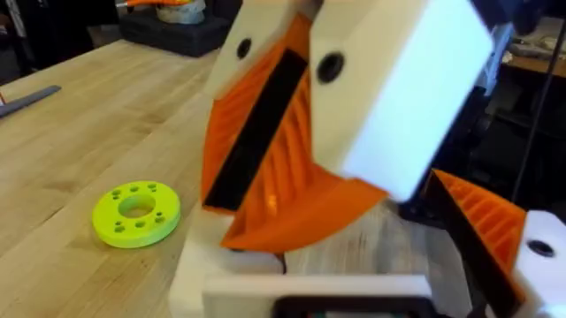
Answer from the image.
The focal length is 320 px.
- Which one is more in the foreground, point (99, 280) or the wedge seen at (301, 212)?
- the wedge seen at (301, 212)
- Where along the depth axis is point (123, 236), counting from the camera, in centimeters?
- approximately 32.0 cm
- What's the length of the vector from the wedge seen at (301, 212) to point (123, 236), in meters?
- approximately 0.270 m
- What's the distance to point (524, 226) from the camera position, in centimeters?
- approximately 9.6 cm
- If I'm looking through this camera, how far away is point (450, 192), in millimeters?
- approximately 119 mm
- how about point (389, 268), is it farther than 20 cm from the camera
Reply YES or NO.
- YES
